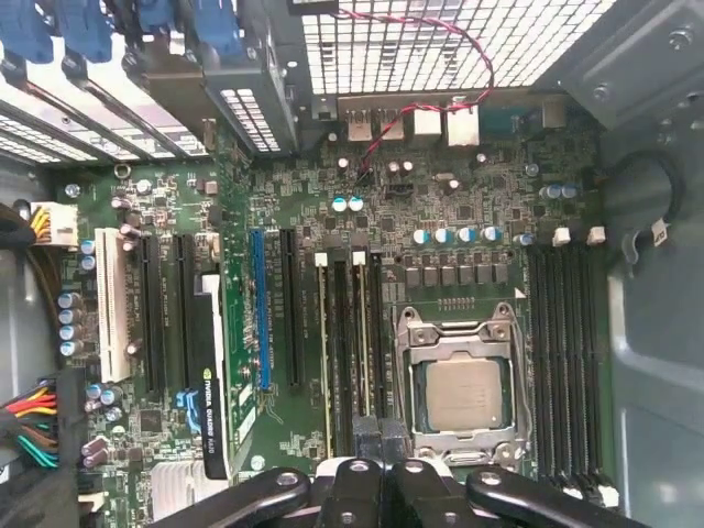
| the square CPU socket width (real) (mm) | 44 |
